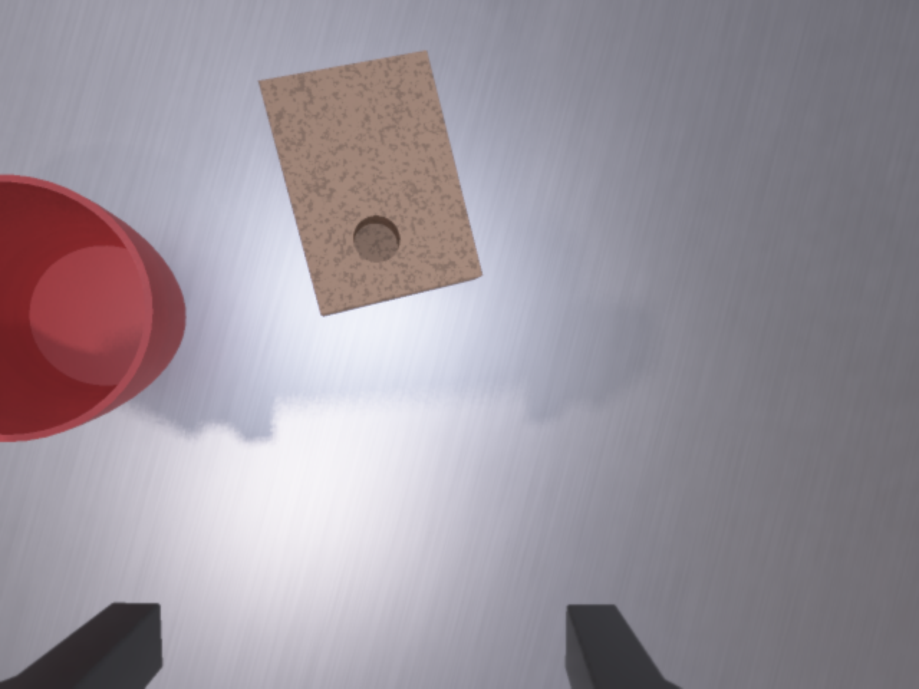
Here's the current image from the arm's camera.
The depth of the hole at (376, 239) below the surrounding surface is 1.5 cm.
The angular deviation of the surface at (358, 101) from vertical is 90°.
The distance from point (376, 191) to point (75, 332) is 10.8 cm.
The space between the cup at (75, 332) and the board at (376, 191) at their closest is 3.9 cm.
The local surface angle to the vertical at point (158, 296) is 1°.
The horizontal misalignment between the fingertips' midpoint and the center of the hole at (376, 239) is 8.9 cm.
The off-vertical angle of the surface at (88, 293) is 90°.
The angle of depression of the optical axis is 80°.
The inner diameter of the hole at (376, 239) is 1.6 cm.
